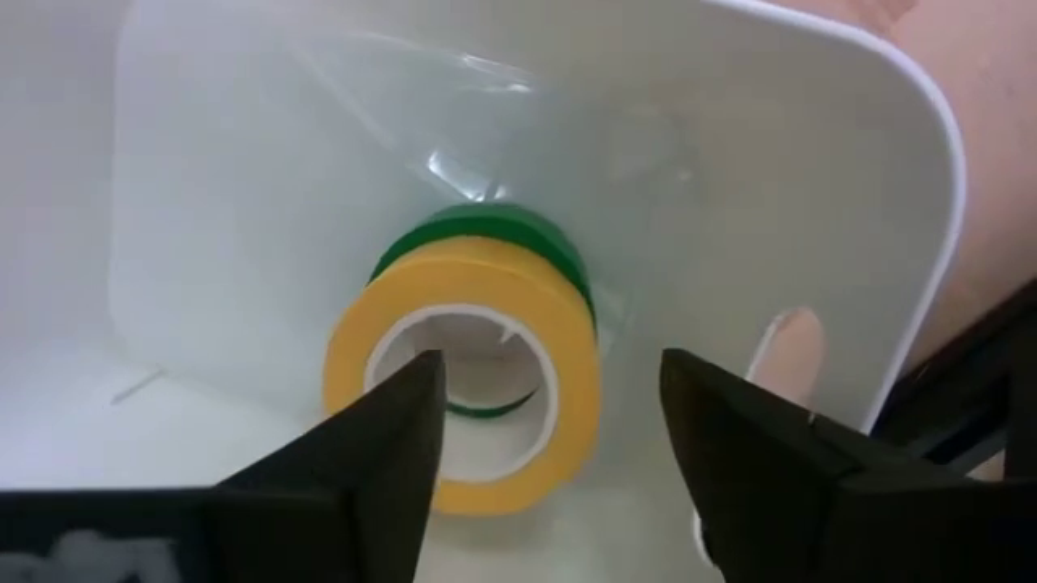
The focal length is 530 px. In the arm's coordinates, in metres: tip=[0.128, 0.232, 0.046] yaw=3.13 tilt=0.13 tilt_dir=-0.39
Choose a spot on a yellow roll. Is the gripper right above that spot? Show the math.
Yellow roll: pixel (462, 373)
Spot straight below the gripper: (566, 376)
Offset right in the picture ≈ -0.033 m
Offset up in the picture ≈ -0.022 m
Picture right, in the arm's axes = (cos(yaw), sin(yaw)) = (cos(3.13), sin(3.13)) = (-1.000, 0.012)
Picture up, in the arm's axes = (-sin(yaw), cos(yaw)) = (-0.012, -1.000)
Move = offset right × picture right + offset up × picture up = -0.033 × (-1.000, 0.012) + (-0.022) × (-0.012, -1.000) = (0.033, 0.022) m
Target = tip + move = (0.128, 0.232) + (0.033, 0.022) = (0.161, 0.254) m
Distance to move = √(0.033² + 0.022²) = 0.040 m
Lined up (within 0.02 m)? 0.040 ≥ 0.02, so no
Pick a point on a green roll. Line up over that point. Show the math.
Green roll: pixel (527, 227)
Spot straight below the gripper: (566, 376)
Offset right in the picture ≈ -0.012 m
Offset up in the picture ≈ 0.025 m
Picture right, in the arm's axes = (cos(yaw), sin(yaw)) = (cos(3.13), sin(3.13)) = (-1.000, 0.012)
Picture up, in the arm's axes = (-sin(yaw), cos(yaw)) = (-0.012, -1.000)
Move = offset right × picture right + offset up × picture up = -0.012 × (-1.000, 0.012) + 0.025 × (-0.012, -1.000) = (0.012, -0.025) m
Target = tip + move = (0.128, 0.232) + (0.012, -0.025) = (0.140, 0.207) m
Distance to move = √(0.012² + (-0.025)²) = 0.028 m
Lined up before the move (within 0.02 m)? 0.028 ≥ 0.02, so no
